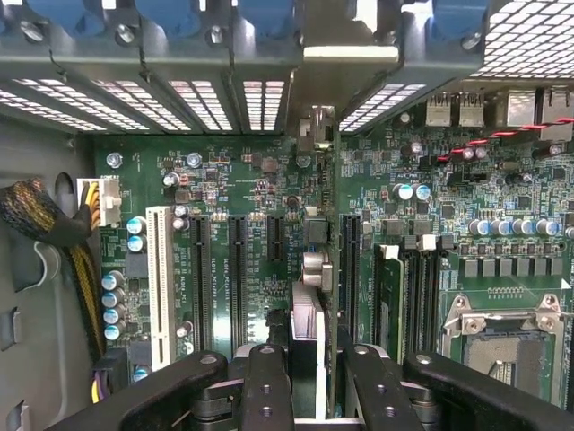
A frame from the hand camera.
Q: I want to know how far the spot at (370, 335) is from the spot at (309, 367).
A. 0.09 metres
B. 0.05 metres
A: A. 0.09 metres
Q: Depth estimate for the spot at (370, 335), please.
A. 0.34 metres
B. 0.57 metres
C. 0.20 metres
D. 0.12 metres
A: C. 0.20 metres
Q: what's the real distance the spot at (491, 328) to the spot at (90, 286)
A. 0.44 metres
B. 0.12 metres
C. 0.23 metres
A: C. 0.23 metres
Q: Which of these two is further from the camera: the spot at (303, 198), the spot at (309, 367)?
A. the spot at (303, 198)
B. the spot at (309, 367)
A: A. the spot at (303, 198)
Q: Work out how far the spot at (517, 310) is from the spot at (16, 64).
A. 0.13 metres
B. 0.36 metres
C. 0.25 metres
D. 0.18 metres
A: C. 0.25 metres
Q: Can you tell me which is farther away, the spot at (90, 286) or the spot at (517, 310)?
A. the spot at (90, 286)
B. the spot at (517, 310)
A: B. the spot at (517, 310)
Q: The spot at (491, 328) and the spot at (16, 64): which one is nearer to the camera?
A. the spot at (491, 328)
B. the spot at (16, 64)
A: B. the spot at (16, 64)
